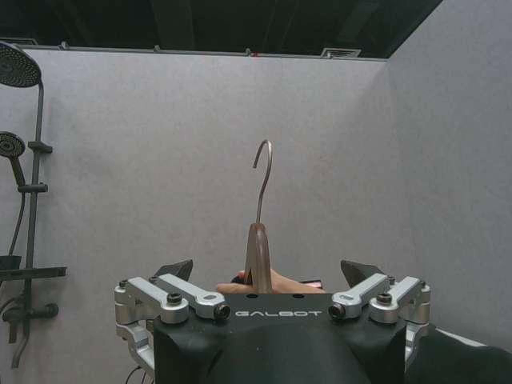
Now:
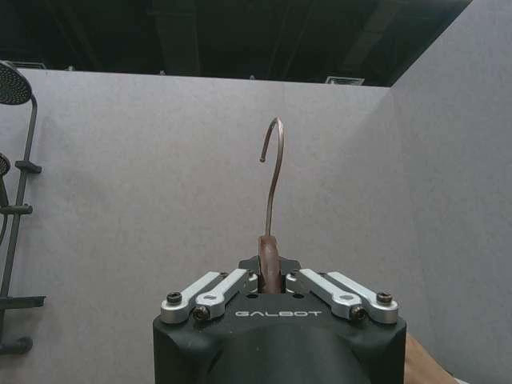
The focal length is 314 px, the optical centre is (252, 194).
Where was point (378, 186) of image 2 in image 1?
[372, 158]
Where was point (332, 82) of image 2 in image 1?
[328, 53]
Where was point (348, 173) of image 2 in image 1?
[344, 147]
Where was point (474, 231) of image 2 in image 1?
[459, 199]
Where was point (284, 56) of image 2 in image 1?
[280, 27]
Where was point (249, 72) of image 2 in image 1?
[244, 45]
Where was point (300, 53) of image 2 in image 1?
[297, 23]
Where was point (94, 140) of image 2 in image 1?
[101, 120]
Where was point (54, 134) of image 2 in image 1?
[61, 114]
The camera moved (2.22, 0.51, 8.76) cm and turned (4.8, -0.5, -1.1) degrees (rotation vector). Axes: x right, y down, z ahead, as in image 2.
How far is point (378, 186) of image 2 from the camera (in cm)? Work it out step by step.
In image 1: (372, 158)
Lens distortion: small
With the camera's turn undone = (372, 158) rotated by (-4.8, 0.5, 1.1) degrees = (375, 187)
Disparity in x = 375 - 378 = -3 px, too small to triangulate
Depth by eye ≈ 160.7 cm
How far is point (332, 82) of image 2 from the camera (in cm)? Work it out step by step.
In image 1: (328, 53)
Lens distortion: small
With the camera's turn undone = (328, 53) rotated by (-4.8, 0.5, 1.1) degrees = (331, 85)
Disparity in y = 85 - 82 = 3 px, too small to triangulate
Depth by eye ≈ 398.1 cm
